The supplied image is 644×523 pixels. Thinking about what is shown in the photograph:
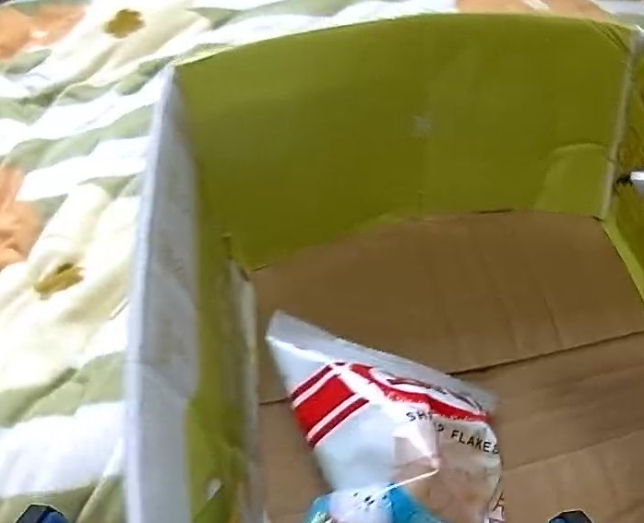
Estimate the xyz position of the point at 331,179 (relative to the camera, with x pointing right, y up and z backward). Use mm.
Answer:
(5, 45, -306)

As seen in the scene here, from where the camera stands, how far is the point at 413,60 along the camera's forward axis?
28.0 cm

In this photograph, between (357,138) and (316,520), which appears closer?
(316,520)

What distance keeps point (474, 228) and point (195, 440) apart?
0.722 feet

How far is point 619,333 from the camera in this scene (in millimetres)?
284

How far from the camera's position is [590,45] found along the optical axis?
0.278m

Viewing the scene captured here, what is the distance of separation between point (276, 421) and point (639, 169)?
0.813 ft

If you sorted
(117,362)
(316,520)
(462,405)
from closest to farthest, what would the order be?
(316,520) → (462,405) → (117,362)

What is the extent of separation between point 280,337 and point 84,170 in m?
0.609

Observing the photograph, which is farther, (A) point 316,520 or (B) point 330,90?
(B) point 330,90

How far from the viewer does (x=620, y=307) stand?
0.961 ft

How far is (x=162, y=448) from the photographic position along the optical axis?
0.496 ft

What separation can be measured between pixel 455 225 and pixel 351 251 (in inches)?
2.57

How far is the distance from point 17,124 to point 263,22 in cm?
43.9

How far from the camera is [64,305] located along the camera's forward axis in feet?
1.891

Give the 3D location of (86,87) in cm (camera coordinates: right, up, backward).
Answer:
(-37.6, 29.7, -84.4)

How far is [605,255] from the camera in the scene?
0.314 metres

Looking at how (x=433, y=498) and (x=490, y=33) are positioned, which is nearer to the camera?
(x=433, y=498)

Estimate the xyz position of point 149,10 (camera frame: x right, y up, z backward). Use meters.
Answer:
(-0.302, 0.462, -0.924)

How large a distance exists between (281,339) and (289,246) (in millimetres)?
105

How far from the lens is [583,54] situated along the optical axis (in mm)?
281

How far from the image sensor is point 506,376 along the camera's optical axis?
276mm

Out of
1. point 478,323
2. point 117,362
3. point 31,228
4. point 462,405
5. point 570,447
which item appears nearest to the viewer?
point 462,405
